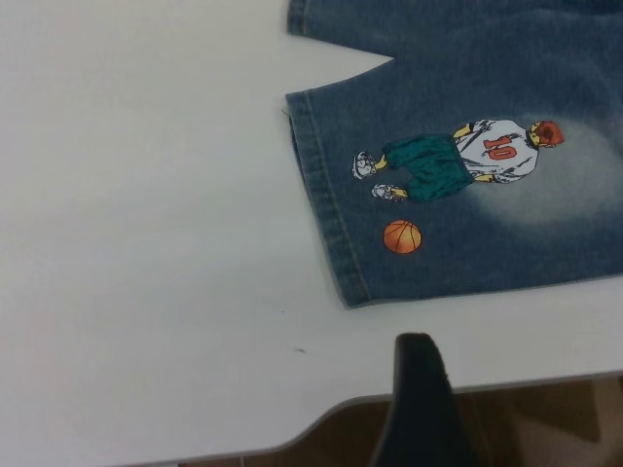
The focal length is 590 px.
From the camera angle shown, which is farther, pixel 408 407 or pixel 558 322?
pixel 558 322

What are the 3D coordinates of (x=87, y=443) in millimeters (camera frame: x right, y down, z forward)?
(-137, 122, 359)

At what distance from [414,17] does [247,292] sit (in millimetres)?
291

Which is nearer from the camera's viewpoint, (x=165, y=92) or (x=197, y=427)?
(x=197, y=427)

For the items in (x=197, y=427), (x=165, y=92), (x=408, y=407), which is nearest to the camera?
(x=408, y=407)

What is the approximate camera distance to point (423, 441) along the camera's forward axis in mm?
87

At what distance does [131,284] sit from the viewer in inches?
16.24

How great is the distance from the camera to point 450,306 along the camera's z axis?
40.0 centimetres

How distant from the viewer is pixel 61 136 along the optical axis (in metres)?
0.480

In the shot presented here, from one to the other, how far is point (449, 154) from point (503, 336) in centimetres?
15.0

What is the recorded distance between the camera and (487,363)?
379mm

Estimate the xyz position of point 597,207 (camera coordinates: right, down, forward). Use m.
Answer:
(0.203, -0.023, 0.438)

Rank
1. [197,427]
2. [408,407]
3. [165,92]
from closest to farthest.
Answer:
[408,407]
[197,427]
[165,92]

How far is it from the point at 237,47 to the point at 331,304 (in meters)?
0.260

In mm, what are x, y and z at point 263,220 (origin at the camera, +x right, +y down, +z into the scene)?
(-40, -14, 437)

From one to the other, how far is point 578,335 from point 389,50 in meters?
0.280

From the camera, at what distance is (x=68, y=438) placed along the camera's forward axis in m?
0.361

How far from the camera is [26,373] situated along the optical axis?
0.382m

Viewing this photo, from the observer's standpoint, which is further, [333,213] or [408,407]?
[333,213]

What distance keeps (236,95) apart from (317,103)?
0.069m

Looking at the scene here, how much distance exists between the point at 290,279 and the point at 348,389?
0.086 m

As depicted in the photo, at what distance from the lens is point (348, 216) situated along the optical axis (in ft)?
1.434

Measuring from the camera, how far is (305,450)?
356 millimetres
